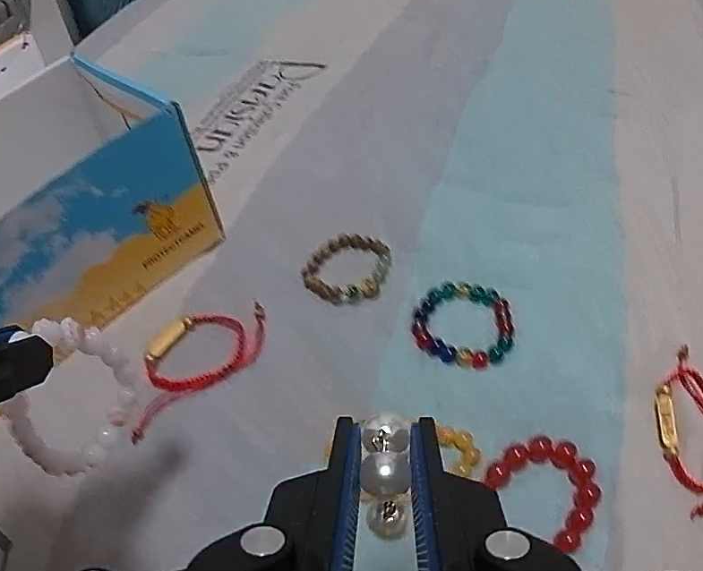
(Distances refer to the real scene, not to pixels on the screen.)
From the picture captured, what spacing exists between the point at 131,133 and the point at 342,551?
303mm

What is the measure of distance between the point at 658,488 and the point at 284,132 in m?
0.435

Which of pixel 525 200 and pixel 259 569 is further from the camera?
pixel 525 200

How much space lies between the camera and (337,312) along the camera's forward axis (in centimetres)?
35.4

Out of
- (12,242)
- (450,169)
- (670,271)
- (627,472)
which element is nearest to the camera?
(627,472)

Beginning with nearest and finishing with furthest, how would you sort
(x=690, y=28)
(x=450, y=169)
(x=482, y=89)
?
(x=450, y=169) → (x=482, y=89) → (x=690, y=28)

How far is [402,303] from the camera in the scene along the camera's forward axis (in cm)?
35.3

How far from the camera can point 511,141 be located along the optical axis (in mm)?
467

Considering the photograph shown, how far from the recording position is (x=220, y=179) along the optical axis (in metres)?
0.470

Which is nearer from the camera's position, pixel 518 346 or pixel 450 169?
pixel 518 346

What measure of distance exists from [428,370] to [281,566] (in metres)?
0.253

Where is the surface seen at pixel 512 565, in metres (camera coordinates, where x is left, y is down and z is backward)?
(-0.022, 0.039, -0.068)

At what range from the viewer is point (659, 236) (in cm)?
36.6

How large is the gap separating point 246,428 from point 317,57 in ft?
1.585

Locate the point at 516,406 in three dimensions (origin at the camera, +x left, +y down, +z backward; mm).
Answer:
(-92, 68, -295)

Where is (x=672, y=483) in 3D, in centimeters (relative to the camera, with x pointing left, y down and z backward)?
(-17.1, 10.6, -24.6)

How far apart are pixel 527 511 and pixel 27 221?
326 mm

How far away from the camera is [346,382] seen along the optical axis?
1.050 ft

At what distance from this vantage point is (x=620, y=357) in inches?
11.85

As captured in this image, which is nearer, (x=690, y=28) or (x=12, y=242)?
(x=12, y=242)

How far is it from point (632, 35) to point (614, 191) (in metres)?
0.354

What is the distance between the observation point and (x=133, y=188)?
0.335 m

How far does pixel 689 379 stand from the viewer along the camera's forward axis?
277 mm
